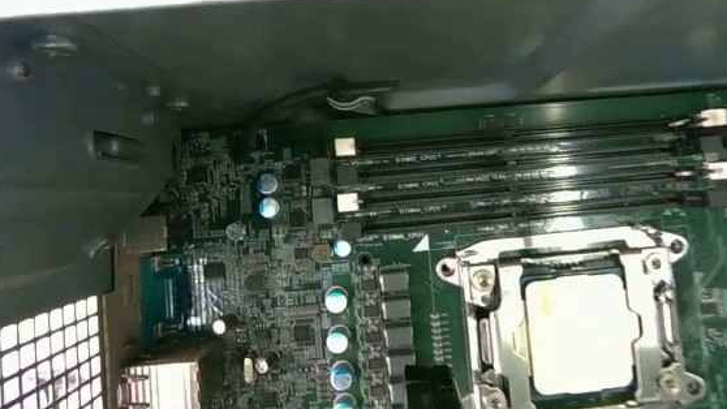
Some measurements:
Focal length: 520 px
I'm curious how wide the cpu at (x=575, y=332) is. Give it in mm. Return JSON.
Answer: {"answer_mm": 45}
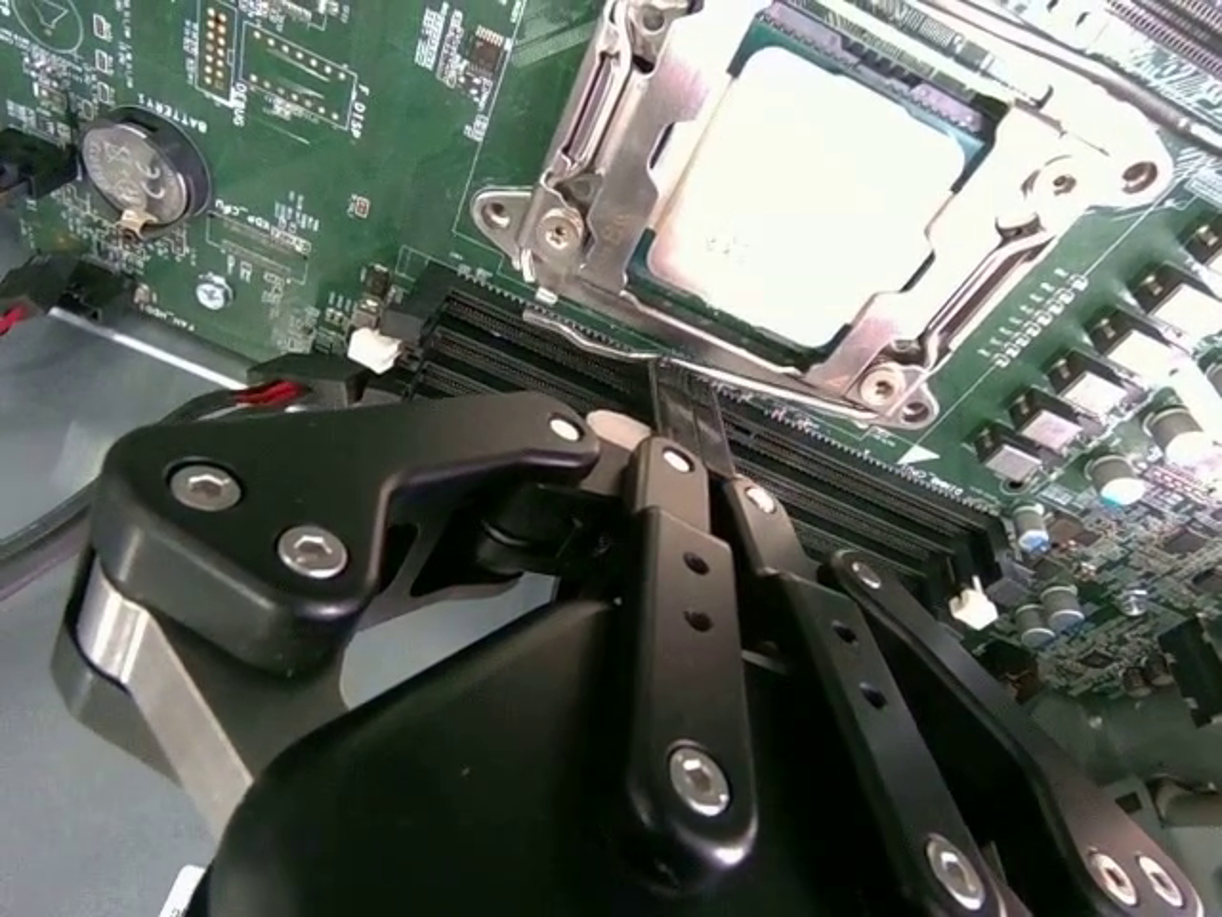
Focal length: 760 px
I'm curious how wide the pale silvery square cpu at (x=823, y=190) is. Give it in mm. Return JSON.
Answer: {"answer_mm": 44}
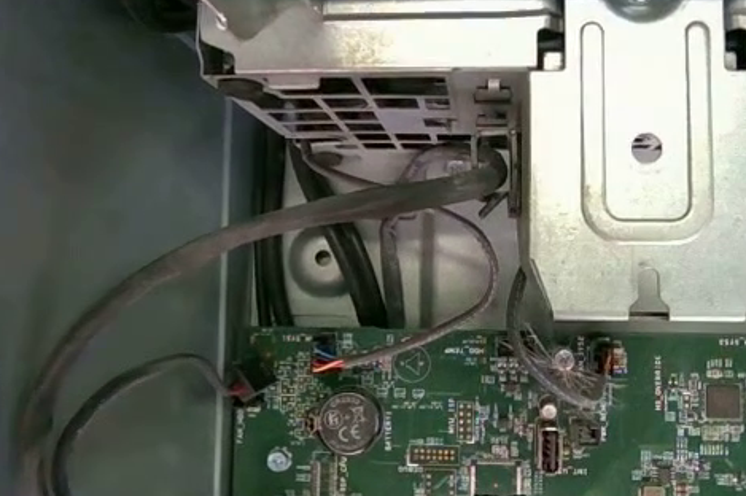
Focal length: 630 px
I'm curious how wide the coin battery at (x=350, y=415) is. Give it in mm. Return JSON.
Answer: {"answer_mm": 22}
